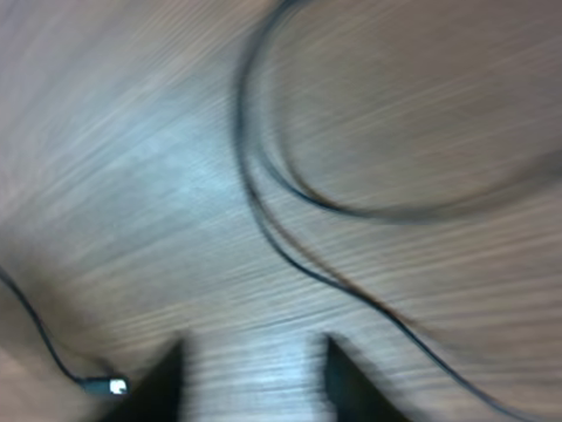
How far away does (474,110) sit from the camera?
6.54 inches

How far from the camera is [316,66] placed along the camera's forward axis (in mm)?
187

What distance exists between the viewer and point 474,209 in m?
0.18

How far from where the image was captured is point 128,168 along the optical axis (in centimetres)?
25.6

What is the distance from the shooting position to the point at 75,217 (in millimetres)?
294

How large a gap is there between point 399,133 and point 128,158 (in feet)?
0.58

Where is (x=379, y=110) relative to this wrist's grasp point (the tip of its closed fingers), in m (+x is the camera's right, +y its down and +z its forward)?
(0.052, -0.082, 0.086)

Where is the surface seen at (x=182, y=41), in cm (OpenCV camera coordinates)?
(-5.7, -9.6, 21.2)

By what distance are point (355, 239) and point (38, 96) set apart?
0.25m

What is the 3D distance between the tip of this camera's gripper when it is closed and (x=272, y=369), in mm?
174

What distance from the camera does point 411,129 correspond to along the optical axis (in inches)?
7.00

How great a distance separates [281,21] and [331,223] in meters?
0.11

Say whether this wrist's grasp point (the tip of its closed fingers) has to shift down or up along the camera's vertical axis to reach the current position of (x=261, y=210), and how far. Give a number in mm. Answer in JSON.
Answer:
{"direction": "up", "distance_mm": 35}

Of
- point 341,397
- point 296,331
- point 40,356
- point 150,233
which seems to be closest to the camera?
point 341,397

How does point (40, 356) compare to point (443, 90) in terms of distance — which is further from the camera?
point (40, 356)

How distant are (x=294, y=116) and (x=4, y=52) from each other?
0.24 metres

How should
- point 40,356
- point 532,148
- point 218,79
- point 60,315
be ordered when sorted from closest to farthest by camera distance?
point 532,148 < point 218,79 < point 60,315 < point 40,356

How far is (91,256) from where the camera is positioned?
0.979ft

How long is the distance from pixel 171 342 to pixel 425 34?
0.26 meters

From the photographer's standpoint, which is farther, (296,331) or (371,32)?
(296,331)

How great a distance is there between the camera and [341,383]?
0.264 feet

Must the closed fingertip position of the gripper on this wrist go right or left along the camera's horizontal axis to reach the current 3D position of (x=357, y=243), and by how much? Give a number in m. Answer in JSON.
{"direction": "right", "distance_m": 0.046}

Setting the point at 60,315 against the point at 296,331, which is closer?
the point at 296,331

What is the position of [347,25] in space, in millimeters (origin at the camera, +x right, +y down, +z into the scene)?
(30, -86, 176)

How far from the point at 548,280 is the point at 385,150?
0.300 feet

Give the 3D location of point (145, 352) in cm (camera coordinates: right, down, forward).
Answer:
(-11.1, 11.5, 30.4)

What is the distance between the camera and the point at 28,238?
0.33 m
